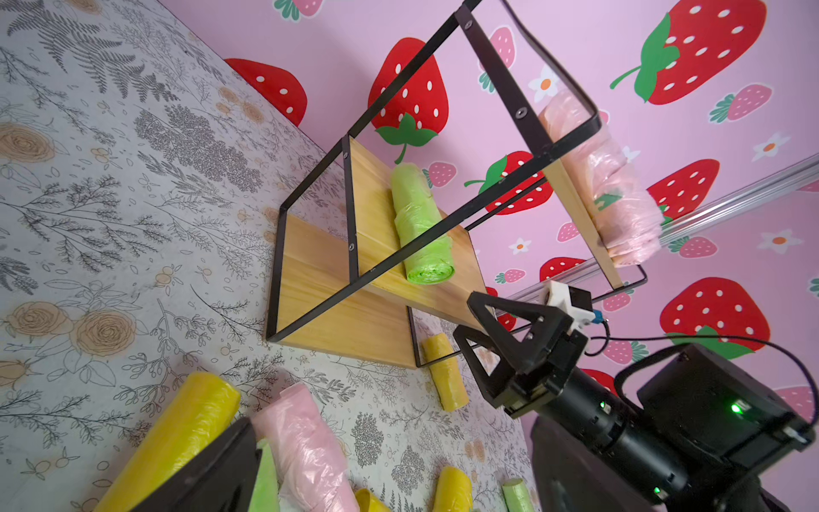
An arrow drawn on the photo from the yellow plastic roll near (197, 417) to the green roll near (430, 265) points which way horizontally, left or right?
right
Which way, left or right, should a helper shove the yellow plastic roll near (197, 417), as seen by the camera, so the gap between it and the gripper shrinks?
right
